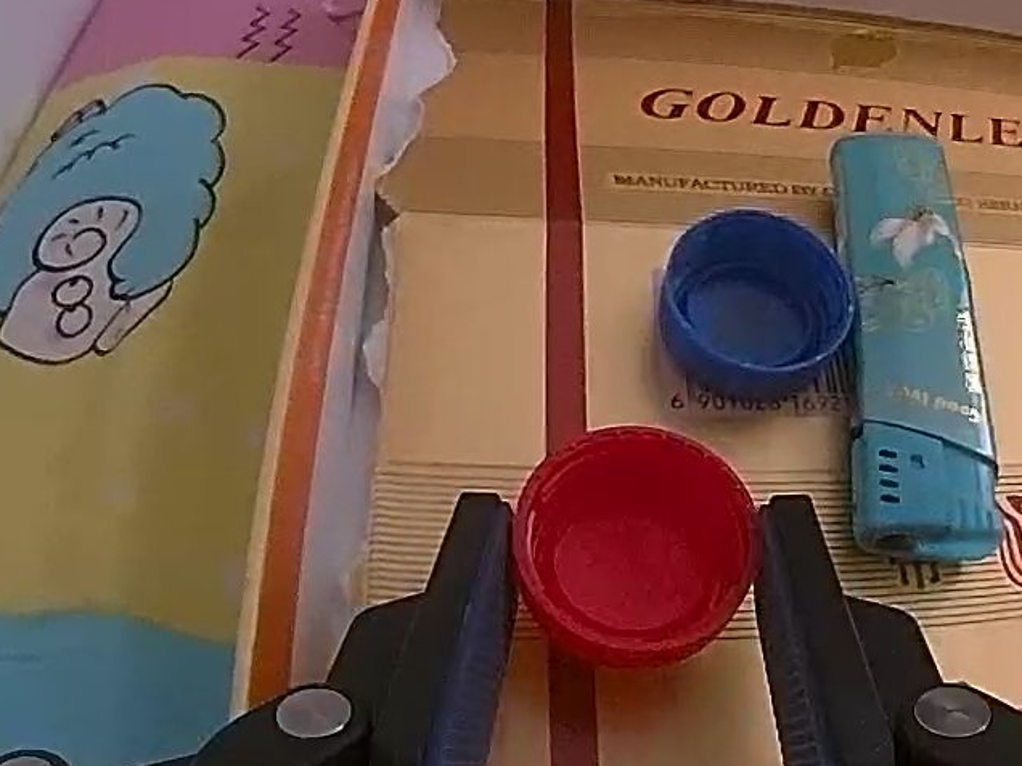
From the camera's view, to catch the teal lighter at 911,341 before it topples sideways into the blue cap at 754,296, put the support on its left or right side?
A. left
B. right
A.
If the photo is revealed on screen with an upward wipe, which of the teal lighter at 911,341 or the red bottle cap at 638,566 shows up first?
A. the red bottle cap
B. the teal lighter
A.
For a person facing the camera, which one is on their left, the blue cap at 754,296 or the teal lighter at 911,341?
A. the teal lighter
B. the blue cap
A.
